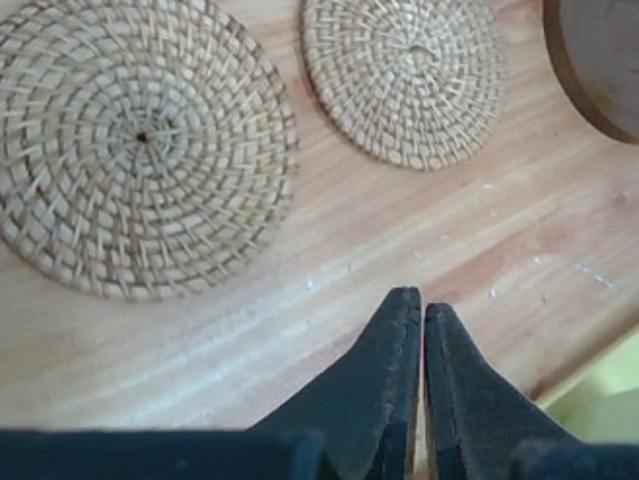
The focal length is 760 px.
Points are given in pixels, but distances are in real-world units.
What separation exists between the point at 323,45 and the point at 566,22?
12.8cm

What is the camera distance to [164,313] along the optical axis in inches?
10.16

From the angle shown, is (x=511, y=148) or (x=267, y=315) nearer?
(x=267, y=315)

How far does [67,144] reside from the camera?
0.246m

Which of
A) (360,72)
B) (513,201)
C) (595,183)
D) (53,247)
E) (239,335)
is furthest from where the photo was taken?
(595,183)

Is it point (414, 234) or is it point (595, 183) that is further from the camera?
point (595, 183)

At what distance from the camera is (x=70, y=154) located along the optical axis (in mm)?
246

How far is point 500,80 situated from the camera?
0.322 m

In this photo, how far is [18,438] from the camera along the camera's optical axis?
0.037m

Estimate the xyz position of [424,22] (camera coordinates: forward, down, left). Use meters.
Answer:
(0.309, -0.090, -0.044)

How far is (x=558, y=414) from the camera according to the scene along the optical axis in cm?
31.8

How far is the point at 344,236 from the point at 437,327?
171 millimetres

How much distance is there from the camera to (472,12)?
1.052 ft

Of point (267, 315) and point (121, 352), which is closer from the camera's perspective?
point (121, 352)

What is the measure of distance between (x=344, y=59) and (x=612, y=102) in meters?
0.143

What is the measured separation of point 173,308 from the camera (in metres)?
0.260

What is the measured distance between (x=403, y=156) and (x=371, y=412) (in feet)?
0.716

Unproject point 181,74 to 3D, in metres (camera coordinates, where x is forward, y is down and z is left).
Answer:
(0.263, -0.056, 0.046)

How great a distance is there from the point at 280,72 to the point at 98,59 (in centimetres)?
6.6

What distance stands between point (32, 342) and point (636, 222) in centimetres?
27.2

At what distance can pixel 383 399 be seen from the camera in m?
0.091

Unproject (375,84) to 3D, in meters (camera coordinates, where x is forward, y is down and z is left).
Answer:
(0.295, -0.061, -0.022)

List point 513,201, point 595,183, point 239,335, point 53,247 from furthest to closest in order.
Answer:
point 595,183, point 513,201, point 239,335, point 53,247
